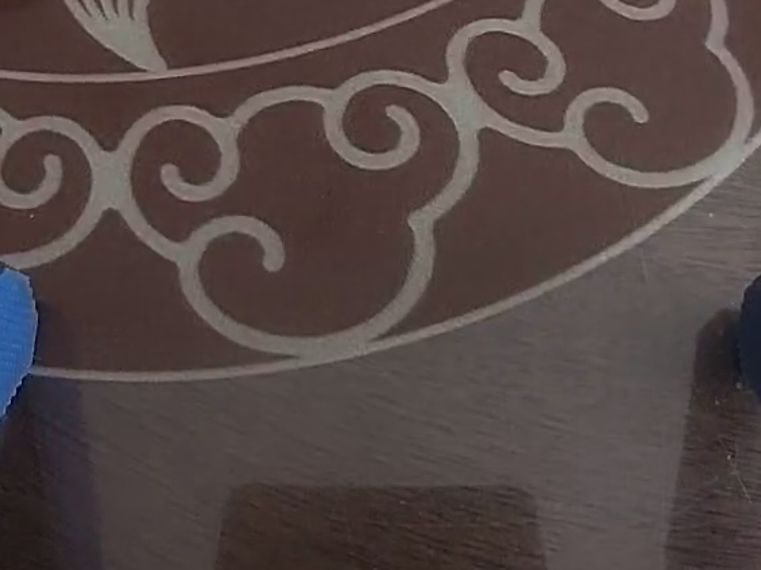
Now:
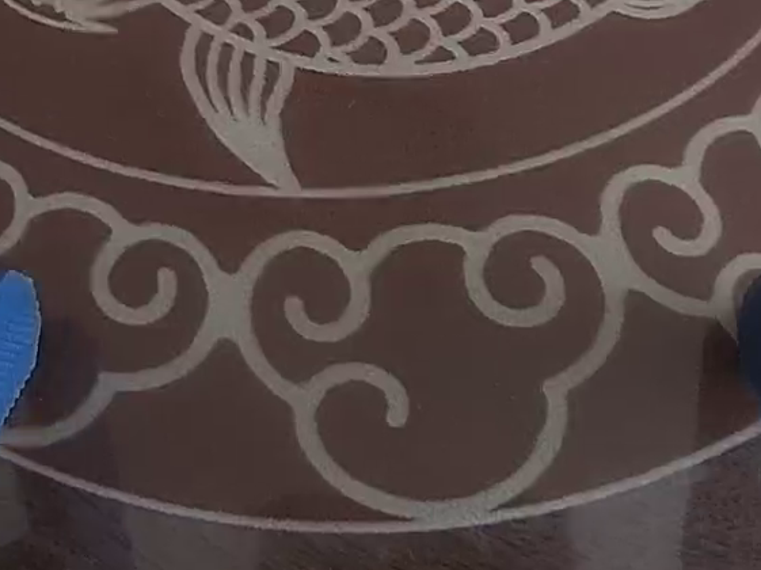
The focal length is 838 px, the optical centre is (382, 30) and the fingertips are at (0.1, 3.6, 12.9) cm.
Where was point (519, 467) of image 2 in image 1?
[394, 297]
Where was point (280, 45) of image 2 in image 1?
out of view
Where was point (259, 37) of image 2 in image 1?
out of view
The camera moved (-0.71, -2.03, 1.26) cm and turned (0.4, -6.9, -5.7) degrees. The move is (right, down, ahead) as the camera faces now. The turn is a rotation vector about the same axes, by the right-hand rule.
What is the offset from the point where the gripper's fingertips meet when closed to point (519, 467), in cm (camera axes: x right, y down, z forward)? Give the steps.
Same point in image 1: (394, 297)
Lens distortion: too large to triangulate
Depth ≈ 10.4 cm
Right of the camera ≈ 1.9 cm
Down from the camera ≈ 6.1 cm
Offset = (right, down, depth) - fingertips = (1.9, 6.1, 10.4) - (0.1, 3.6, 12.9) = (1.8, 2.5, -2.5) cm
Between the fingers? maybe
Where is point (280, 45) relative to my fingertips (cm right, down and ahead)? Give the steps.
Same point in image 1: out of view, so can't triangulate
Depth ≈ 14.8 cm
Right of the camera = (x - centre x) · depth / focal length = (280 - 382) · 14.8 / 838 = -1.8 cm
Down from the camera = (y - centre y) · depth / focal length = (45 - 30) · 14.8 / 838 = 0.3 cm
Offset = (right, down, depth) - fingertips = (-1.8, 0.3, 14.8) - (0.1, 3.6, 12.9) = (-1.9, -3.3, 1.9) cm
Between the fingers? no
